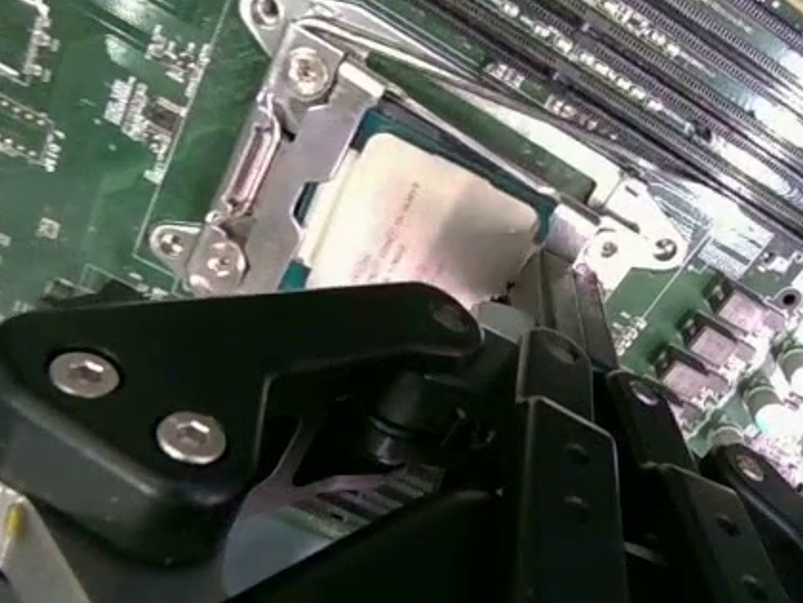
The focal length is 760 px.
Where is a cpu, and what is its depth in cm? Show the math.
Location: (414, 222)
Edges: (333, 201), (502, 285)
Apparent size = sqrt((502 - 333)^2 + (285 - 201)^2) = 189 px
Real size ≈ 4.0 cm
Distance = focal length * real size / apparent size = 760 * 4.0 / 189 = 16.1 cm
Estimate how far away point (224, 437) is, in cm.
7.6
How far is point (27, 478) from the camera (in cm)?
7.1
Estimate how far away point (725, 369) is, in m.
0.182
